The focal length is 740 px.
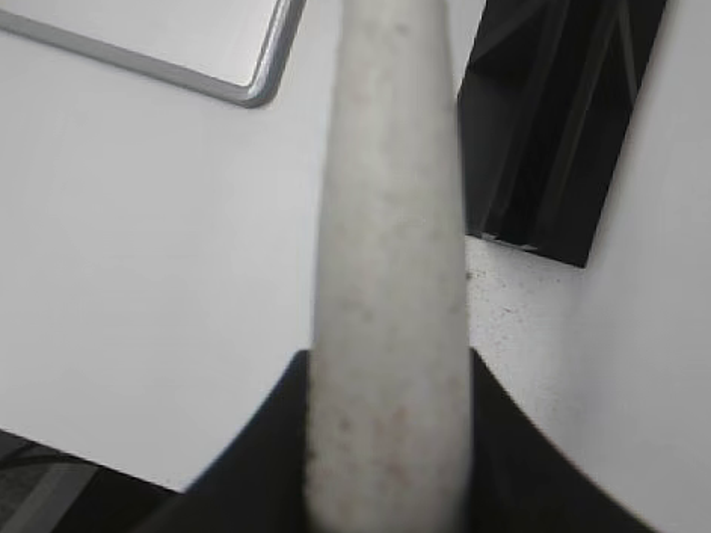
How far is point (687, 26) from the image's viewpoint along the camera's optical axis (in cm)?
33.0

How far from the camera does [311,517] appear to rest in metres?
0.084

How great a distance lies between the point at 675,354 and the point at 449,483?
11.36 inches

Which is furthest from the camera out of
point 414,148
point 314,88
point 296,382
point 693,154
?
point 314,88

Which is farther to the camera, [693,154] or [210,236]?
[210,236]

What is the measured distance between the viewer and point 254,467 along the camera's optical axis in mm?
84

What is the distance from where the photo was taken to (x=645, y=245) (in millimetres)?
336

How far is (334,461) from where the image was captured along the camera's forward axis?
3.19 inches

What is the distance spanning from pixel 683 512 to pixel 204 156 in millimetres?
281

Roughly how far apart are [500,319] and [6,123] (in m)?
0.265

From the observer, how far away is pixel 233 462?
85 mm

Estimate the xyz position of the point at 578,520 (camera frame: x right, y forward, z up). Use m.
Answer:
(0.022, 0.072, -0.025)

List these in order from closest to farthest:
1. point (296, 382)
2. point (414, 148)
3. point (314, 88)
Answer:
point (414, 148) → point (296, 382) → point (314, 88)

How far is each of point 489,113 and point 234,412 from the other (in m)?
0.189

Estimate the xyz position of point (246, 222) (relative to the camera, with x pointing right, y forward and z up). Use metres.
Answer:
(-0.053, 0.366, 0.022)

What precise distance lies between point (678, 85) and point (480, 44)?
0.093m

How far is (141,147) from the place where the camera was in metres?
0.374

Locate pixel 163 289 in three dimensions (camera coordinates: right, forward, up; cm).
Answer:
(-9.5, 37.4, -1.1)

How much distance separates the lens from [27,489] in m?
1.190

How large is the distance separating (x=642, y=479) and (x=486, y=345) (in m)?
0.093

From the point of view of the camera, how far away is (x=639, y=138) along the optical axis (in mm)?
335

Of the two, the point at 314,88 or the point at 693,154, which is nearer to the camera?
the point at 693,154
